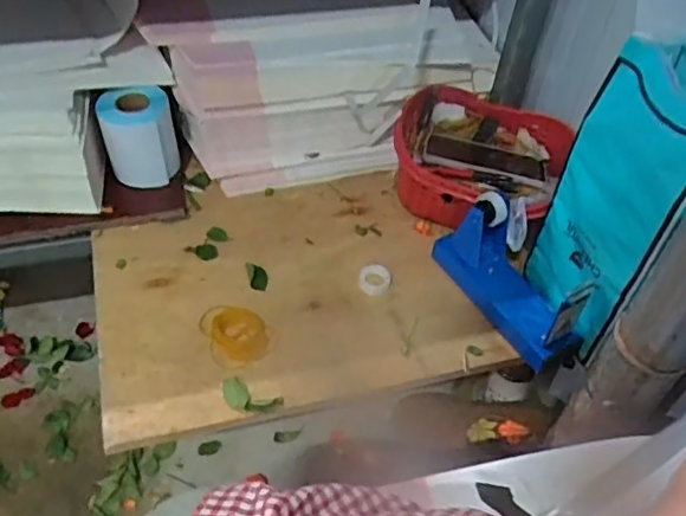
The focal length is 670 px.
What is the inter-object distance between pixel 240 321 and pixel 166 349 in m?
0.09

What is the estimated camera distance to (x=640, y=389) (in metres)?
0.68

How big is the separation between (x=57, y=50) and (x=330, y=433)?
0.65m

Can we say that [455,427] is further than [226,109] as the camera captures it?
Yes

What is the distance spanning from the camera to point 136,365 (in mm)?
726

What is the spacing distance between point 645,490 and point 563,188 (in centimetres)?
32.5

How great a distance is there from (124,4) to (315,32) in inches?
10.47

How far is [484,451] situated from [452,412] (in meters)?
0.08

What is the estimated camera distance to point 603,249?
0.68 meters

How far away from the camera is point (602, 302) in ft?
2.29

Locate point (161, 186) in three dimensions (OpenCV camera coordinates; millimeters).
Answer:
(-238, -94, 878)

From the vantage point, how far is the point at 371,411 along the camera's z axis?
992 mm

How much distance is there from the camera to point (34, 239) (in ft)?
2.75

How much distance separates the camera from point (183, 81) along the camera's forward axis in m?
0.86

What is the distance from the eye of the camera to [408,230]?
87.9cm

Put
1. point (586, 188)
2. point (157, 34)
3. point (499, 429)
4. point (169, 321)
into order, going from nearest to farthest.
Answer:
1. point (586, 188)
2. point (169, 321)
3. point (157, 34)
4. point (499, 429)

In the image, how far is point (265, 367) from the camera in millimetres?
744

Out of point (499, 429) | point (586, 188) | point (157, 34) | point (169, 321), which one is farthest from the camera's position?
point (499, 429)

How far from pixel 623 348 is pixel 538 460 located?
0.14m

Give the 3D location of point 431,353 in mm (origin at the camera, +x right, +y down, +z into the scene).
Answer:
(101, 110, 770)

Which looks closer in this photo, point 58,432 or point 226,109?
point 226,109

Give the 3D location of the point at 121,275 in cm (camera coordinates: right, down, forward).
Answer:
(-26.4, 2.0, 79.8)

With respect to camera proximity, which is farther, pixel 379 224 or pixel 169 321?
pixel 379 224
